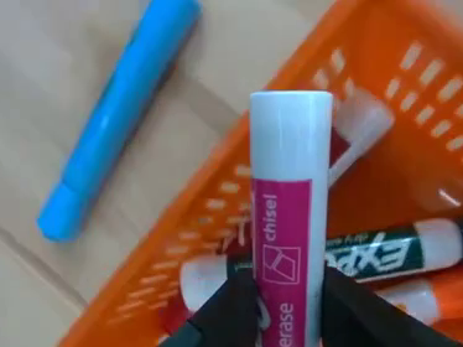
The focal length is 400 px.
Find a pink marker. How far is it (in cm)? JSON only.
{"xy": [289, 113], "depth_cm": 8.2}
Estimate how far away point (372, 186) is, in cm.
15.6
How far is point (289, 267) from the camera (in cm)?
9.0
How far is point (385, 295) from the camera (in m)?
0.14
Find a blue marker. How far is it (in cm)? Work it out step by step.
Location: (82, 181)
Edge pixels: (97, 106), (134, 126)
Span in pixels = √((134 - 97)² + (126 - 106)²) = 42 px
Actual span ≈ 1.7 cm
Distance = focal length · actual span / span in pixels = 400 · 1.7 / 42 = 16.2 cm
